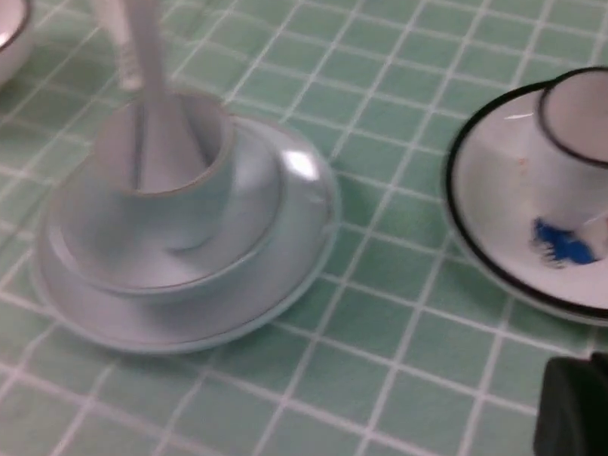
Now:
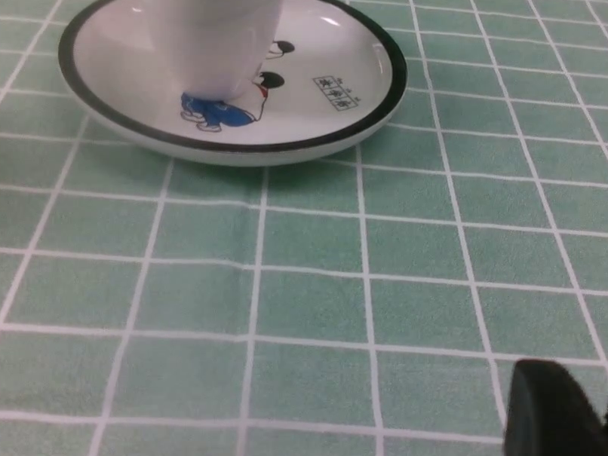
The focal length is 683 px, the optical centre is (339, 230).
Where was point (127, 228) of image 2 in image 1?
[470, 358]
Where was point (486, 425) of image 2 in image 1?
out of view
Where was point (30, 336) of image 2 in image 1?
[390, 447]
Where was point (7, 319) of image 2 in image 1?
[375, 427]
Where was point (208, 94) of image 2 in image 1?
[561, 226]
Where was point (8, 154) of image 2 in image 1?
[387, 259]
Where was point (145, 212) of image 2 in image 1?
[485, 342]
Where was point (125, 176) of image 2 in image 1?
[474, 301]
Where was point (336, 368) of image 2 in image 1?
out of view
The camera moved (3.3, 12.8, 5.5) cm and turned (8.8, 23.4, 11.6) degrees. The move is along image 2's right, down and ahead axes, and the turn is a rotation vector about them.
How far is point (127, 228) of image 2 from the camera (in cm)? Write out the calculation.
Match in image 1: (470, 358)
Lens distortion: small
Without the rotation = (470, 358) rotated by (-8.8, -23.4, -11.6) degrees = (224, 469)
Disparity in y = 469 - 228 = 241 px
Pixels from centre = 469 - 230 = 239 px
Depth = (focal length * move down - pixels from centre * move ahead) / disparity = (683 * 12.8 - 239 * 5.5) / 241 = (8742.4 - 1314.5) / 241 = 7427.9 / 241 = 30.8 cm
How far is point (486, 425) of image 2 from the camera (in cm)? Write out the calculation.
Match in image 1: out of view, so can't triangulate
Depth by eye ~ 25.2 cm
